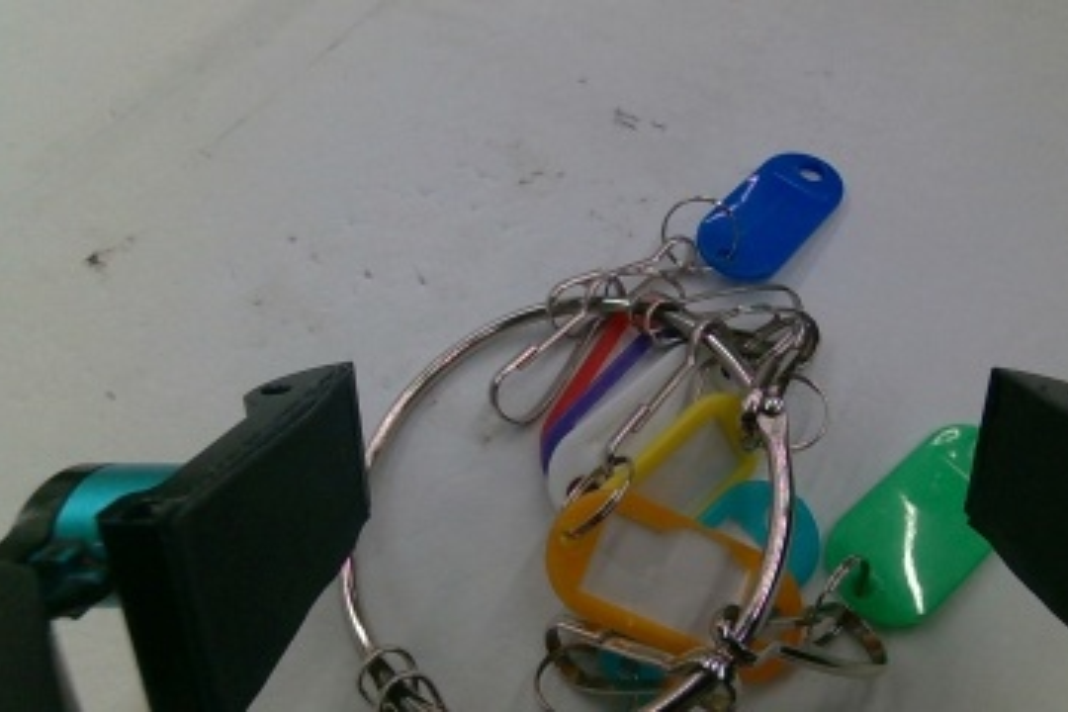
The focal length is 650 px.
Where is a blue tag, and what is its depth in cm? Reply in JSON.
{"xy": [752, 232], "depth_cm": 15.2}
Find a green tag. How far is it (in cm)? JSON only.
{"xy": [906, 529], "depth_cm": 11.9}
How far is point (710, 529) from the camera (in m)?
0.113
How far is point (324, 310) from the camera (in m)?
0.157
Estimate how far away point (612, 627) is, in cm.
10.6
